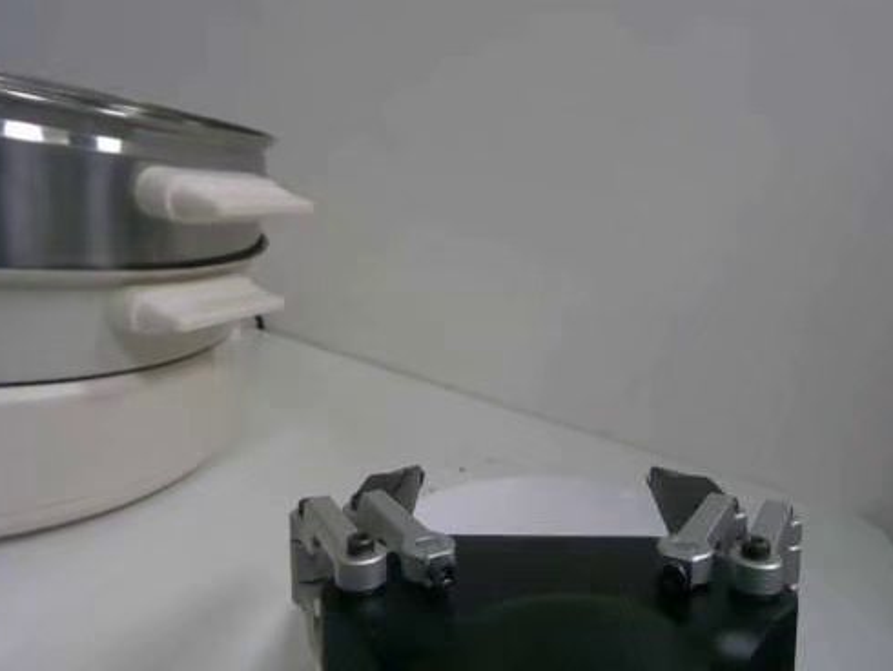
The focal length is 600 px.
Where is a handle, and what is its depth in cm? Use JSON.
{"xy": [181, 194], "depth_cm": 28.0}
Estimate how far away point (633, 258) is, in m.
0.55
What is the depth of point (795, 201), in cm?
50.5
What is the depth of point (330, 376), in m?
0.60
